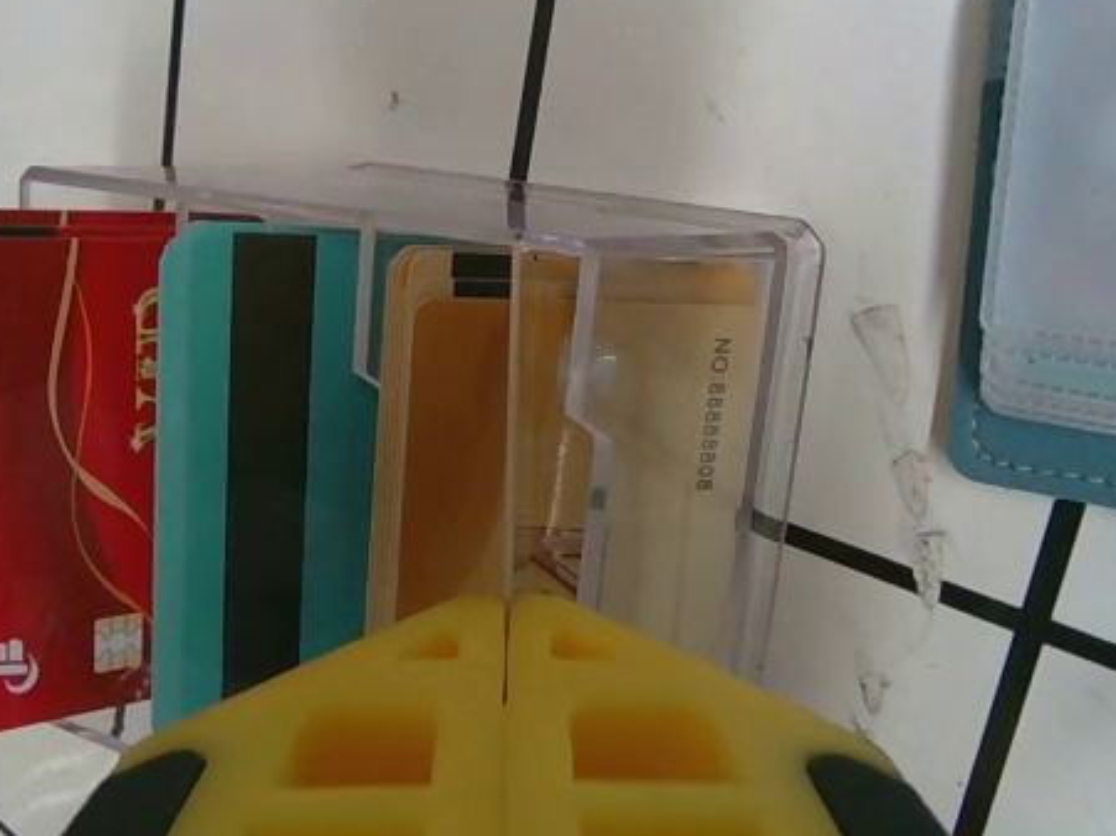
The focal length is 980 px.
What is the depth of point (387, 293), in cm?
14.0
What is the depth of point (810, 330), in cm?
15.6
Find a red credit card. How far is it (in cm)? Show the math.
Pixel: (43, 298)
Edge pixels: (41, 720), (52, 213)
Size in the image = √((52 − 41)² + (720 − 213)²) = 507 px
Physical size ≈ 9.0 cm
Depth = focal length × physical size / size in the image = 980 × 9.0 / 507 = 17.4 cm
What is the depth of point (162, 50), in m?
0.235
